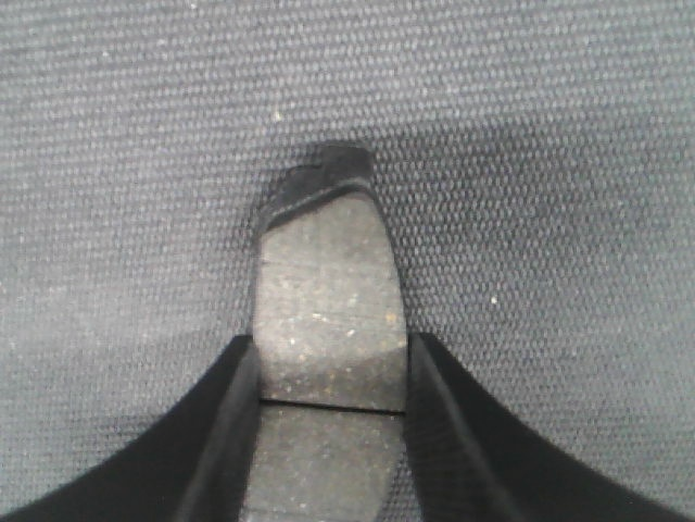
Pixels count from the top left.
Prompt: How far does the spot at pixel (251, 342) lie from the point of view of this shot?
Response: 11.1 centimeters or so.

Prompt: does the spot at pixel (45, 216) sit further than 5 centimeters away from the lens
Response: yep

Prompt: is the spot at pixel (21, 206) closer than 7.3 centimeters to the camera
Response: nope

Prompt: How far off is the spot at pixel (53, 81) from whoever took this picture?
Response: 12.0 centimeters.

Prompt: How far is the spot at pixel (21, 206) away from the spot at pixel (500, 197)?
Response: It's about 11.2 centimeters.

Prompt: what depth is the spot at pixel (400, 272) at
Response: Depth: 12.6 centimeters.

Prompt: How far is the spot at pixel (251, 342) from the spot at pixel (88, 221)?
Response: Just about 5.2 centimeters.

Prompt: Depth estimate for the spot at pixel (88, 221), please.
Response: Roughly 12.8 centimeters from the viewpoint.

